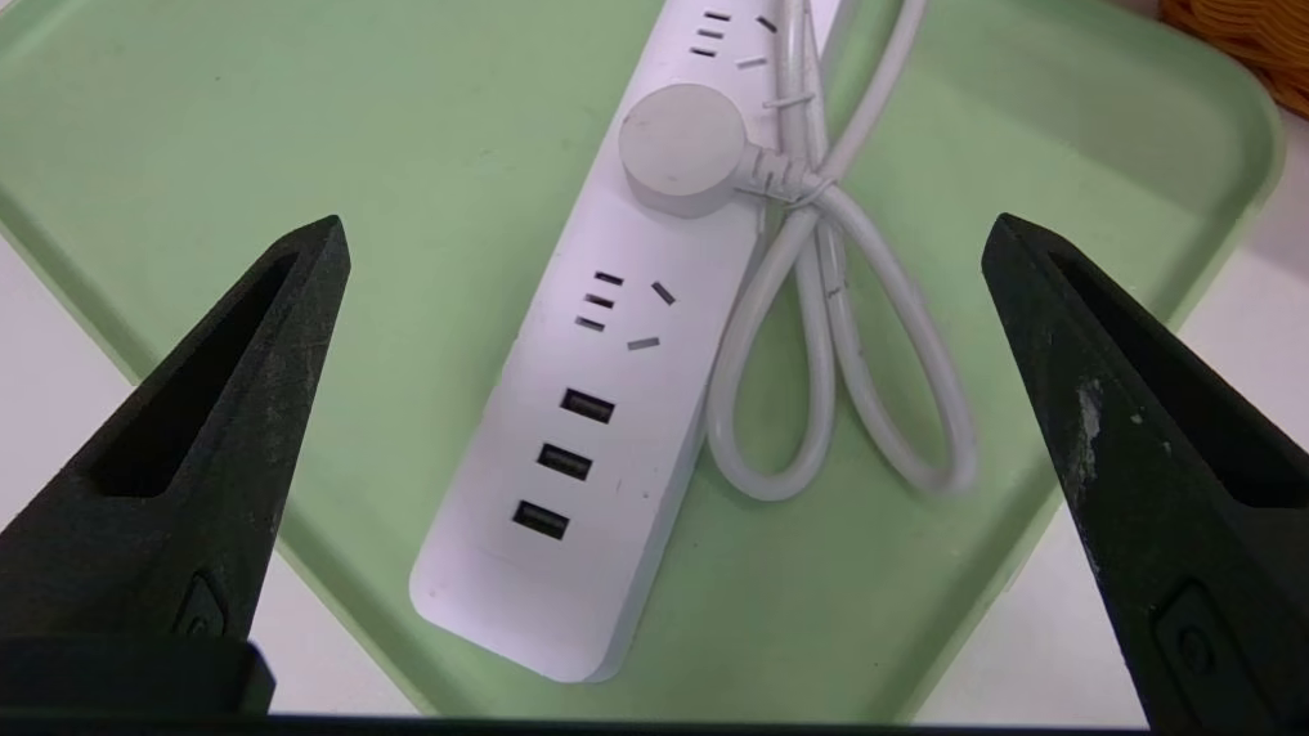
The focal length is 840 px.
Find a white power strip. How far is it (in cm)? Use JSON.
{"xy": [536, 566], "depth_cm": 18.4}
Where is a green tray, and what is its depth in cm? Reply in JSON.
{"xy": [335, 36], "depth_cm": 30.0}
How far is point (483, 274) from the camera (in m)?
0.251
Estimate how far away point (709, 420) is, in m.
0.196
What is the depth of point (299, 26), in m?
0.304
